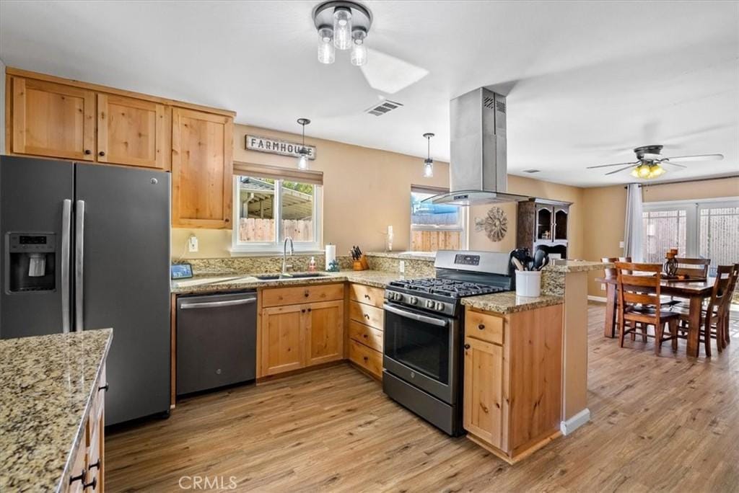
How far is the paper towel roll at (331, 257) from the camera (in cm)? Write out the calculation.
Edges: (330, 244), (330, 270)
Actual size ≈ 29.6 cm
Apparent size = 270 - 244 = 26 px
Focal length ≈ 350 px
Depth = focal length × actual size / apparent size = 350 × 29.6 / 26 = 398.5 cm
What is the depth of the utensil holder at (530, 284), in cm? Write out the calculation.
Edges: (528, 270), (528, 297)
Actual size ≈ 17.5 cm
Apparent size = 297 - 270 = 27 px
Depth = focal length × actual size / apparent size = 350 × 17.5 / 27 = 226.9 cm
